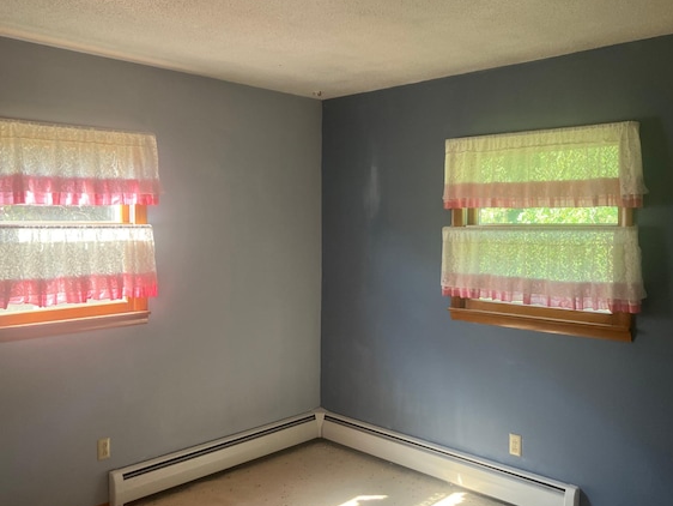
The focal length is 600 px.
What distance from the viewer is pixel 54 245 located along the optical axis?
9.13 feet

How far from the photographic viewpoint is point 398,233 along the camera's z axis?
3.77m

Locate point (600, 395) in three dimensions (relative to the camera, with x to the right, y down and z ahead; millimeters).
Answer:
(1288, 692, 2938)

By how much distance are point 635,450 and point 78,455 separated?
2.71 metres

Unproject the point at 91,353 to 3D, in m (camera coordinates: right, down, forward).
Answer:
(-1.25, 0.51, 3.03)

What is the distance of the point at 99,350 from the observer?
306cm

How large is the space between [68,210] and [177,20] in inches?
44.2

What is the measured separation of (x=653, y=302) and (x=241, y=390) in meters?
2.36

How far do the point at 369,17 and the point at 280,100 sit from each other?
1.55 meters

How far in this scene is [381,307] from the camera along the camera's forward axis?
388 cm

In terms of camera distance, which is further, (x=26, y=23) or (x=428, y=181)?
(x=428, y=181)

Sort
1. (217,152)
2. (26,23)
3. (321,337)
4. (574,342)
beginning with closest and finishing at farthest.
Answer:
(26,23), (574,342), (217,152), (321,337)

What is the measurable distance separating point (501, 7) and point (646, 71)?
90cm

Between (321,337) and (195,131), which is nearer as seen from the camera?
(195,131)

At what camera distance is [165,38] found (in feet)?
8.95

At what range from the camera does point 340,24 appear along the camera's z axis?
8.26ft

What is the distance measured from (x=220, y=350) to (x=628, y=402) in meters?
2.22

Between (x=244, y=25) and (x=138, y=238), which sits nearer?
(x=244, y=25)

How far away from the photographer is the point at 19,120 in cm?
273

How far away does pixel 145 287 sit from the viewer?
309cm

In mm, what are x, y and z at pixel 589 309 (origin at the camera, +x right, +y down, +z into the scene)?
(1235, 278, 2937)

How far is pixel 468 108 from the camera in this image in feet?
11.1

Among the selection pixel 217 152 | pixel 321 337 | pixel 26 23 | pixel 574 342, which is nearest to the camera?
pixel 26 23
